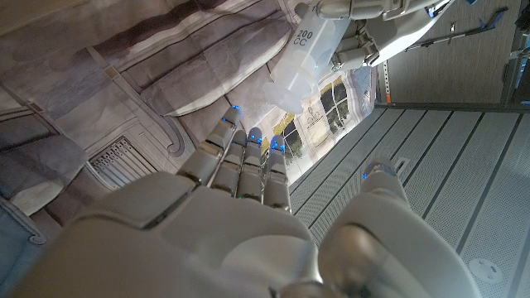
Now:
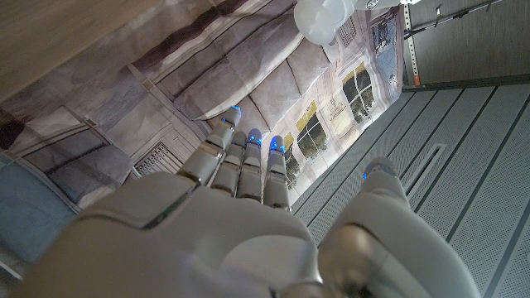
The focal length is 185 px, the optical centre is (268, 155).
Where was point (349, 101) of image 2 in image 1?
[326, 111]
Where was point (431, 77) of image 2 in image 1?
[400, 97]
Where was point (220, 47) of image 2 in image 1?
[197, 42]
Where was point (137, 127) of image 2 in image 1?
[95, 118]
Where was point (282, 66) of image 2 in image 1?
[262, 70]
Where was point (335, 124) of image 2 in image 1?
[311, 133]
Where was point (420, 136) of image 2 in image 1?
[388, 150]
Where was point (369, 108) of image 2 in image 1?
[344, 119]
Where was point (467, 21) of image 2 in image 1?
[432, 50]
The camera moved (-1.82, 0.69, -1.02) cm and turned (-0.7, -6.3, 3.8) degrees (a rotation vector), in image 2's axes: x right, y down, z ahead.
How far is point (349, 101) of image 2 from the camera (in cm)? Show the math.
Same point in image 1: (326, 111)
Lens distortion: small
Without the rotation = (326, 111) rotated by (0.7, 6.3, -3.8) degrees = (346, 102)
Parallax in x = 346 - 349 = -3 px, too small to triangulate
Depth ~ 91.0 cm
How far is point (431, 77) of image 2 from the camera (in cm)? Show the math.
Same point in image 1: (400, 97)
Lens distortion: small, but non-square pixels can throw off triangulation
Depth ~ 190.6 cm
